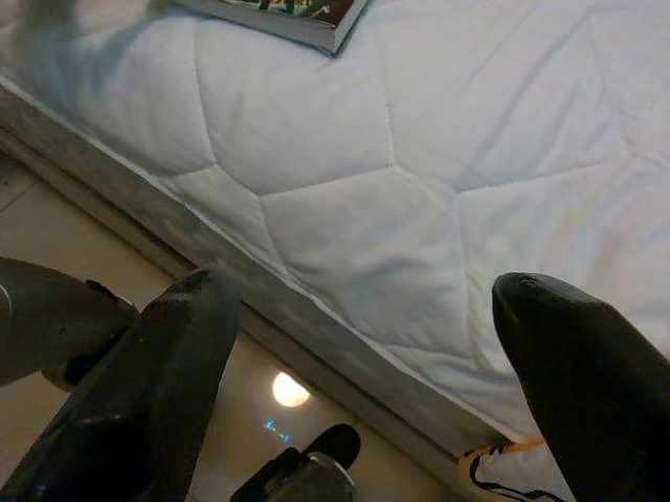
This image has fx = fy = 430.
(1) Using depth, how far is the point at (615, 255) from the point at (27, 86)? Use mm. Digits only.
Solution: 411
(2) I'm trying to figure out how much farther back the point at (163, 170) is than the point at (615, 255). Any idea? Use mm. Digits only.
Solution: 97
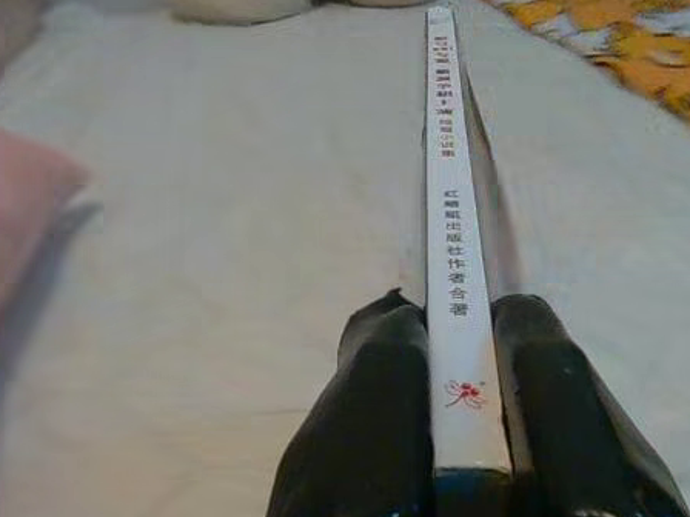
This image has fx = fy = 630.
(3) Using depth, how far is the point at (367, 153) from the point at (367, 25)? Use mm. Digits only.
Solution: 439
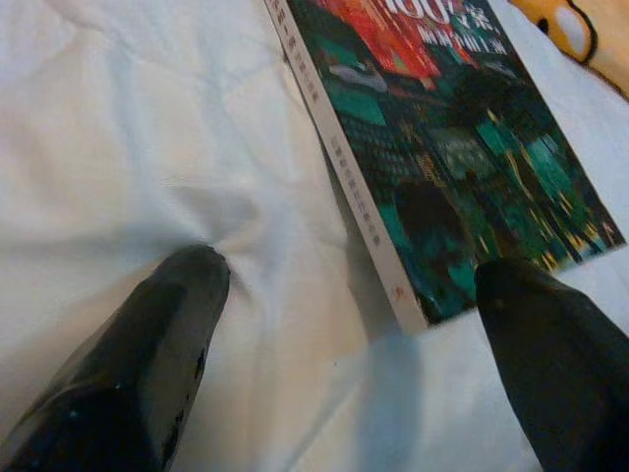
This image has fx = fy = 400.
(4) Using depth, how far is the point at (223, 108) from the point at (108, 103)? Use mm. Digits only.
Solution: 34
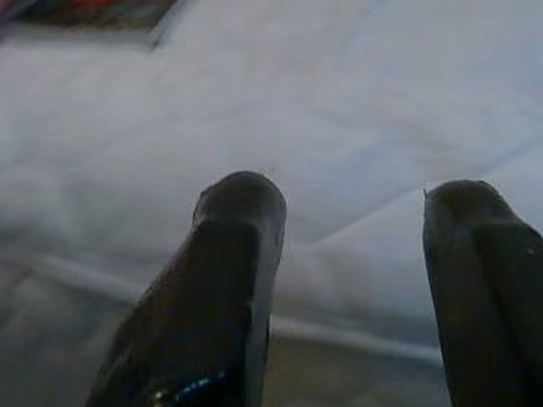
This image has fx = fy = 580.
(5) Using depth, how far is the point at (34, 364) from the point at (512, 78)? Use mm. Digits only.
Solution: 433
